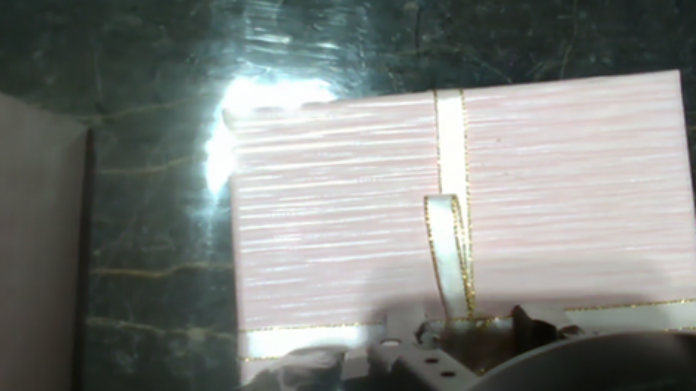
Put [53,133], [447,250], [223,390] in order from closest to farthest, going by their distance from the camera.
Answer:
1. [447,250]
2. [53,133]
3. [223,390]

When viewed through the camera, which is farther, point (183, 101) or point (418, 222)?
point (183, 101)

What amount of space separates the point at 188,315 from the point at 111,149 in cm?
6.7

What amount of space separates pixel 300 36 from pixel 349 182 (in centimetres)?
8.5

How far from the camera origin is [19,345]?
203 mm

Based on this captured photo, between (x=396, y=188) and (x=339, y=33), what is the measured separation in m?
0.087

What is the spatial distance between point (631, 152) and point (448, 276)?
62mm

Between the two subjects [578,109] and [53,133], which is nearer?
[578,109]

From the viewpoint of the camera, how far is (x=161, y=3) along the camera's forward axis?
0.824ft

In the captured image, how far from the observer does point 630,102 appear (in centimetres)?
18.8

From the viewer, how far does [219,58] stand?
25.0cm

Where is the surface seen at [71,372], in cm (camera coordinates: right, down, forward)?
(-9.9, 6.3, 24.5)

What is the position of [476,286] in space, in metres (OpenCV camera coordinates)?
(0.036, 0.026, 0.187)

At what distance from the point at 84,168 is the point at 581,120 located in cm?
17.4

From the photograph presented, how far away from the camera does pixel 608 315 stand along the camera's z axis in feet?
0.608

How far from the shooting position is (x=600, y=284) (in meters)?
0.186

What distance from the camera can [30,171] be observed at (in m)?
0.205

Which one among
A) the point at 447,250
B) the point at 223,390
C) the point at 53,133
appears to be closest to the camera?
the point at 447,250

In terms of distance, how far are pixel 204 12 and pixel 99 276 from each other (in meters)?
0.105

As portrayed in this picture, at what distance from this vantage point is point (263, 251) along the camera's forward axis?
18.9 cm

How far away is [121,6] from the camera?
0.251 meters

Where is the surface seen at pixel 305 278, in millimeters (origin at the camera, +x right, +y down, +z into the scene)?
(-12, 23, 189)

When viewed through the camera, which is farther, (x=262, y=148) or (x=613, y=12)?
(x=613, y=12)
